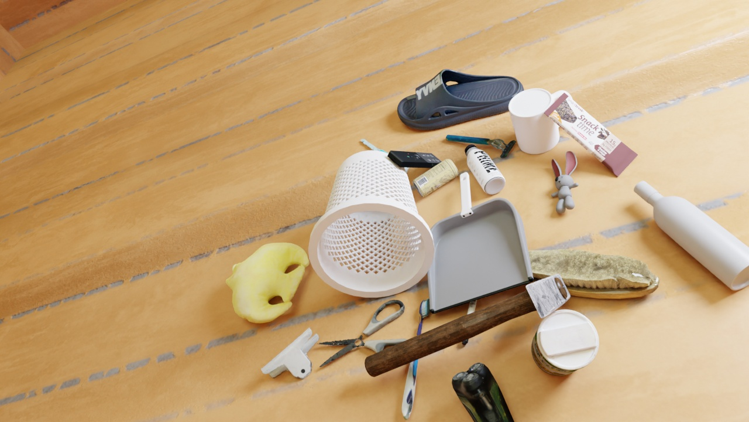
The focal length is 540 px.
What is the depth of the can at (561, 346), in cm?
65.8
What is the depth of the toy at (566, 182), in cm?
88.0
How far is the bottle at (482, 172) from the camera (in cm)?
96.8
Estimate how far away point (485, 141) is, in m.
1.018
